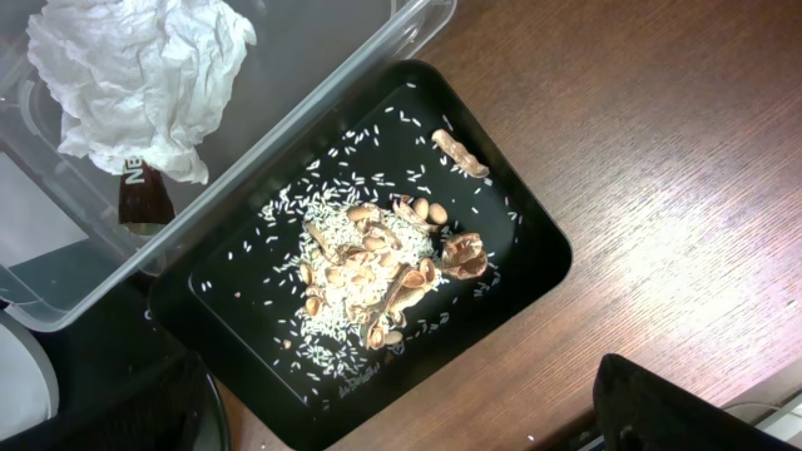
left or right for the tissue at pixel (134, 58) left
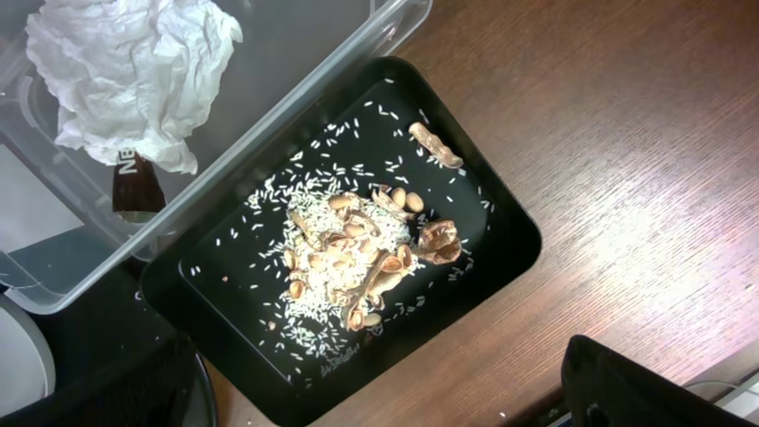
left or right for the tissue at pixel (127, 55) left
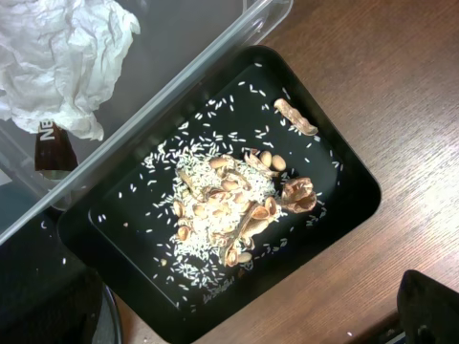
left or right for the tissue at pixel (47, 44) left
